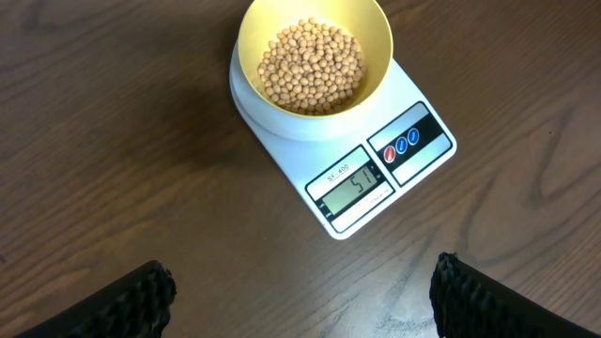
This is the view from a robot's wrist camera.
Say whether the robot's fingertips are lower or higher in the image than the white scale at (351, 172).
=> lower
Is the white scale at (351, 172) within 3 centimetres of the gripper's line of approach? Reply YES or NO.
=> NO
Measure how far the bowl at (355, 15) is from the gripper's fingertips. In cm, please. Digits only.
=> 24.3
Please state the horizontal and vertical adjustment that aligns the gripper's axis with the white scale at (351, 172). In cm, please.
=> right: 4.5, down: 5.4
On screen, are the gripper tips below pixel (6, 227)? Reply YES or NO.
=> YES
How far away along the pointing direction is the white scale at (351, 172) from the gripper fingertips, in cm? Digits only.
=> 18.2
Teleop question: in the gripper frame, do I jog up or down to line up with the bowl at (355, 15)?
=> up
